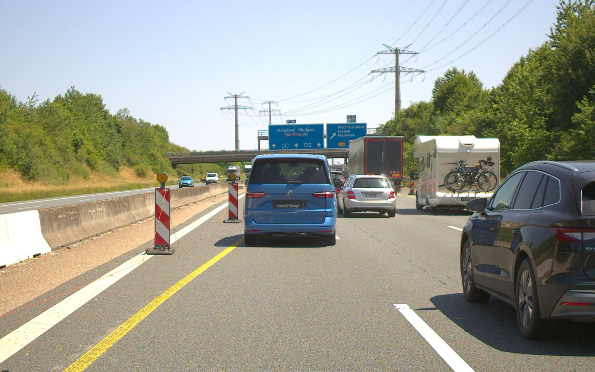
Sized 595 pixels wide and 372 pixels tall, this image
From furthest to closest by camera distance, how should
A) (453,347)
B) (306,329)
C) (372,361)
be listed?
(306,329)
(453,347)
(372,361)

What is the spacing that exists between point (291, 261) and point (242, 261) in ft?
2.73

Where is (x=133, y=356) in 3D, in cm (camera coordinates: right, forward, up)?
(-131, 860, -140)

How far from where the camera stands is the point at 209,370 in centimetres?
811

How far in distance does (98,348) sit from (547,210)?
4211mm

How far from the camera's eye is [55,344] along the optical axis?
30.1 feet

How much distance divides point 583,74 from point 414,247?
48800mm

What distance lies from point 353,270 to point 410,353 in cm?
741

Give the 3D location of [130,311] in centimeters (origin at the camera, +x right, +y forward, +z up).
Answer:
(-177, 1138, -137)

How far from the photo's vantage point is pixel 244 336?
971 cm

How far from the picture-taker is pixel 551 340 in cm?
910

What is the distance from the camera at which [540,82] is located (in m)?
76.7

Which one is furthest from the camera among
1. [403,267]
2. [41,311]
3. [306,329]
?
[403,267]

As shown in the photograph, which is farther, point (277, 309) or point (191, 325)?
point (277, 309)

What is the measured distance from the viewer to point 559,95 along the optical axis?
222 feet

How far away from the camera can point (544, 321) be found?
9.08m

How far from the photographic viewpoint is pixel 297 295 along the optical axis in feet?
42.2

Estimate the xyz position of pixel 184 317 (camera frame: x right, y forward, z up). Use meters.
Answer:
(-1.13, 10.89, -1.38)

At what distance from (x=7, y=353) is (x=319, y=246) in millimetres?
13042

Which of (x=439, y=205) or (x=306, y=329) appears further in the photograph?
(x=439, y=205)

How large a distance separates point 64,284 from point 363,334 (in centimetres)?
544

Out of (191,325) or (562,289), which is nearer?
(562,289)

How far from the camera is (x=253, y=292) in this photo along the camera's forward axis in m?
13.3
